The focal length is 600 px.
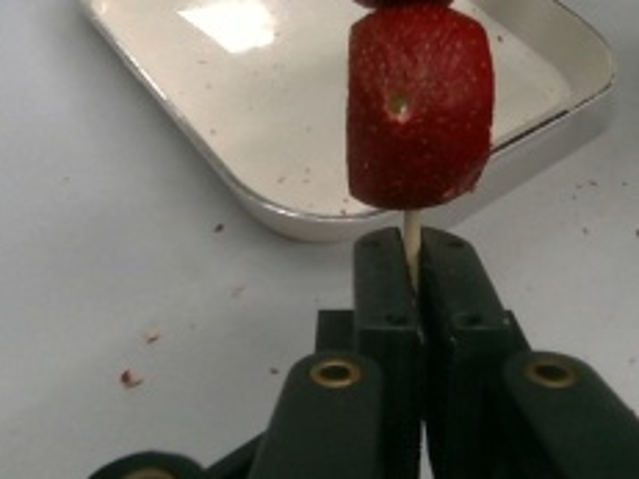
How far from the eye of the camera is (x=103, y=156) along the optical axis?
16.9 cm

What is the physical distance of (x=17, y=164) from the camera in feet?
0.537

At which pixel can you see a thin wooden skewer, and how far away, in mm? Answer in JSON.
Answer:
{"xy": [413, 236], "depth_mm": 93}

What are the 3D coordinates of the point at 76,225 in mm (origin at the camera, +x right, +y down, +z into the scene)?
(-61, -3, 154)

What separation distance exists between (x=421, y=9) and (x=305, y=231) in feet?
0.245

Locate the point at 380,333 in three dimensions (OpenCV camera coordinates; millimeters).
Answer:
(8, 12, 76)

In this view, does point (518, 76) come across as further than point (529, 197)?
Yes

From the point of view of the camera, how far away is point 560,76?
219mm

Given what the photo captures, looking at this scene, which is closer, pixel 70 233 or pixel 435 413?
pixel 435 413

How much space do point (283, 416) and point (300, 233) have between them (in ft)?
0.298

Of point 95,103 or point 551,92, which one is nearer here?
point 95,103

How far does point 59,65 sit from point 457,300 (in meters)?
0.160

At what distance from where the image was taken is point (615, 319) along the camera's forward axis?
159 mm

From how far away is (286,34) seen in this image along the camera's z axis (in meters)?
0.209

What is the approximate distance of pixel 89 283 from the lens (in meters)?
0.145

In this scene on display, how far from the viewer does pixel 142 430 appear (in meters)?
0.126

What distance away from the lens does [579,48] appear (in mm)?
213

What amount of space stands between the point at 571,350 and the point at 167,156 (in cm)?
12.2
